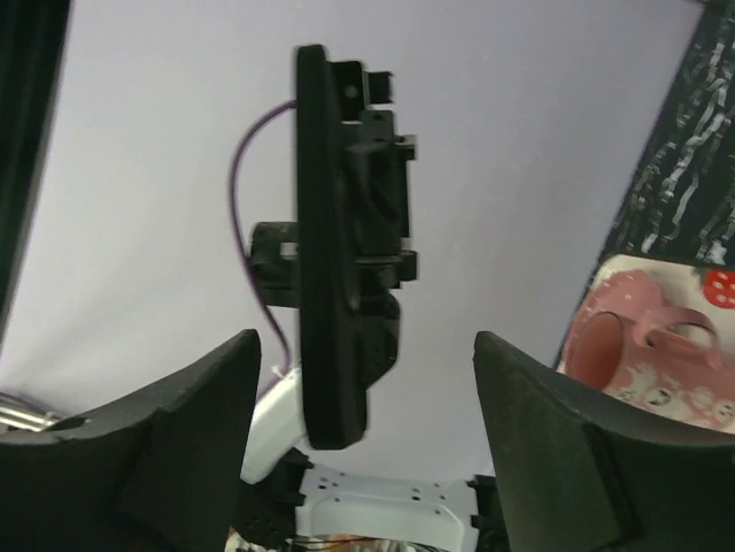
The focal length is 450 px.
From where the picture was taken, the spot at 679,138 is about 607 millimeters away.
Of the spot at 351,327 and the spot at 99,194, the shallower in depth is the spot at 351,327.
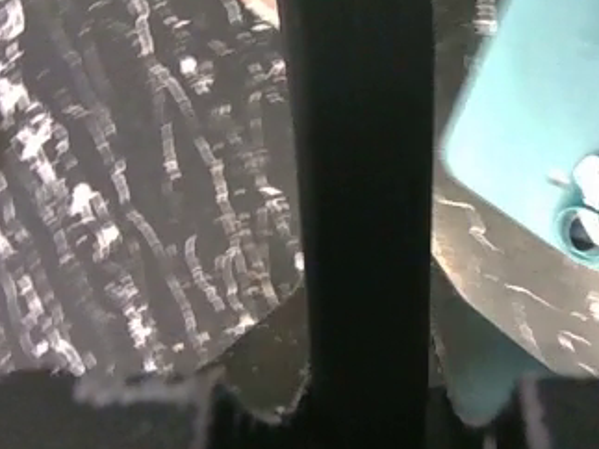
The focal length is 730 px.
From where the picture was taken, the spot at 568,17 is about 204 millimeters away.
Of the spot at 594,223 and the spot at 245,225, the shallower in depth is the spot at 594,223.
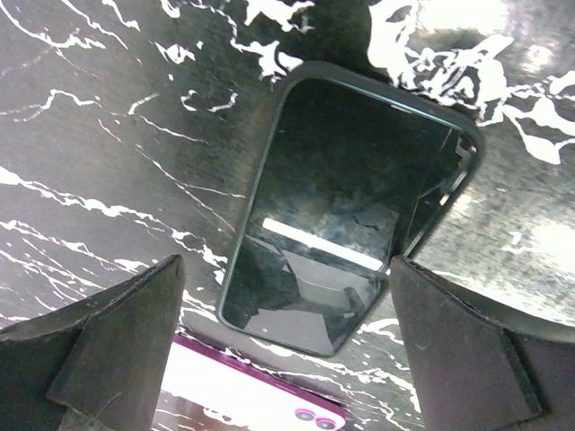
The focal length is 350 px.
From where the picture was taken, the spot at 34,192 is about 181 millimeters away.
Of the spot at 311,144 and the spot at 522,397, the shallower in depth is the spot at 522,397.
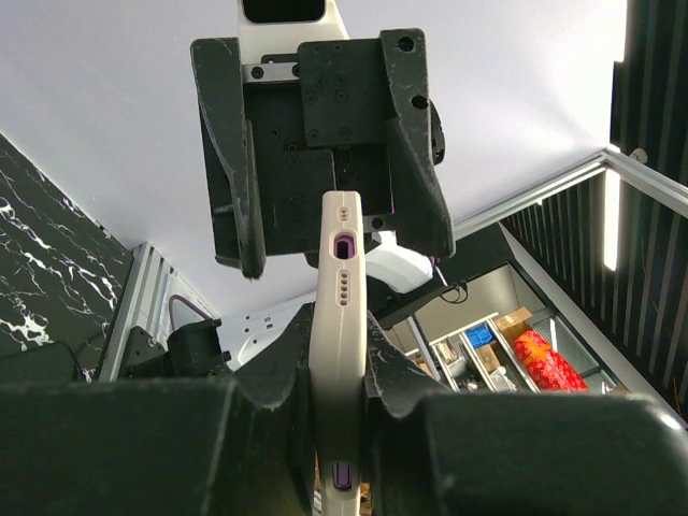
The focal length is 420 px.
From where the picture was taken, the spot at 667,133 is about 2195 millimeters away.
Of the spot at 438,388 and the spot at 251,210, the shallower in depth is the spot at 438,388.
